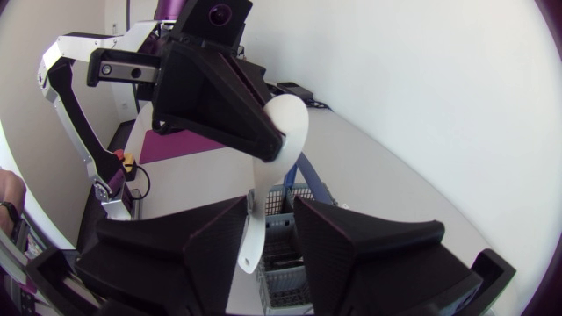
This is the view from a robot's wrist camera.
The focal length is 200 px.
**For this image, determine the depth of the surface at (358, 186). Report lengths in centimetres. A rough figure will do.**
55 cm.

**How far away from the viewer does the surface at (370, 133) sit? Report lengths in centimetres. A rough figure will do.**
82 cm.

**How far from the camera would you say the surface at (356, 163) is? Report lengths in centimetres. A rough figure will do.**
64 cm.

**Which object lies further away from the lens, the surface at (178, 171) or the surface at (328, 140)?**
The surface at (328, 140).

